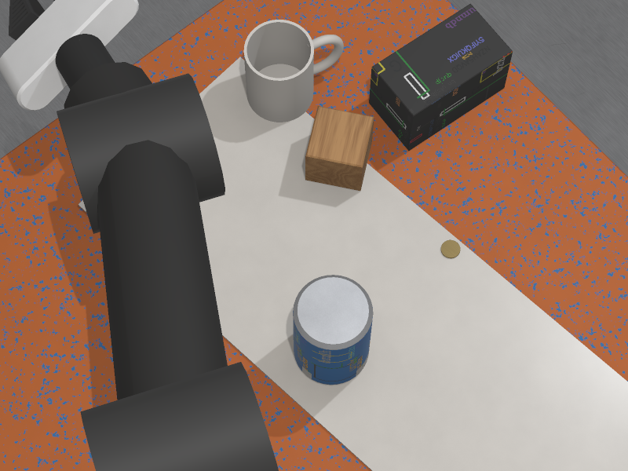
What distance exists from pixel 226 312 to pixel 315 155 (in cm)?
17.9

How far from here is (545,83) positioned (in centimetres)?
254.7

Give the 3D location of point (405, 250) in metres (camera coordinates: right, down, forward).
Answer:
(0.092, 0.015, 1.662)

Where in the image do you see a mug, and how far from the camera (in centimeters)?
[283,60], 173.3 centimeters

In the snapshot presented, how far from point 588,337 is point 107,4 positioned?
1.984ft

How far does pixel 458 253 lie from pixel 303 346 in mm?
217

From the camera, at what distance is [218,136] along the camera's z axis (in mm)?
1712

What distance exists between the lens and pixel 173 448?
98.5 centimetres

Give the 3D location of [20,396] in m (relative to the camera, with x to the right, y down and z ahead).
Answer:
(-0.285, 0.156, 1.602)

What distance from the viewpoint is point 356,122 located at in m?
1.654

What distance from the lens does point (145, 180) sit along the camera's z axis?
46.22 inches

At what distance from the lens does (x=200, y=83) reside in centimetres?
173.9

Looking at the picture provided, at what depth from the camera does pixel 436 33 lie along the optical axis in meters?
1.674

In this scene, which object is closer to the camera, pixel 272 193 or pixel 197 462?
pixel 197 462

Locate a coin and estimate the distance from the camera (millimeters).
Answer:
(450, 249), 1661 millimeters

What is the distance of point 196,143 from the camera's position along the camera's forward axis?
3.977 ft

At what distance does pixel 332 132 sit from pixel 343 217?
0.293 feet

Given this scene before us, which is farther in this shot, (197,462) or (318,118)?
(318,118)
